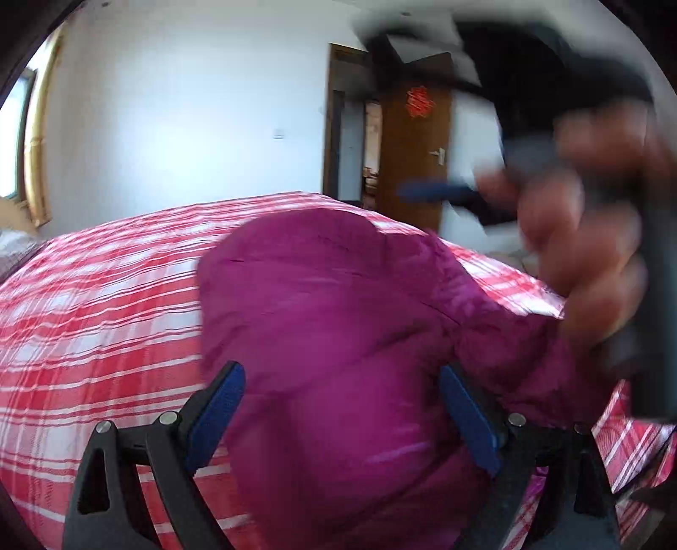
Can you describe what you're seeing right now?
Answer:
A purple piece of fabric is in front of my gripper over a red and white plaid cloth, with a hand holding a black device at the right and a door in the background.
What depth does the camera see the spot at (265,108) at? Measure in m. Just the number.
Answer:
1.76
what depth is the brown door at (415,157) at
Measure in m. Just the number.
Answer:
2.20
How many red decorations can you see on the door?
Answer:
Just one
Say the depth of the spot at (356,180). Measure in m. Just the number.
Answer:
4.09
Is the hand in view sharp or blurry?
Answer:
Blurry
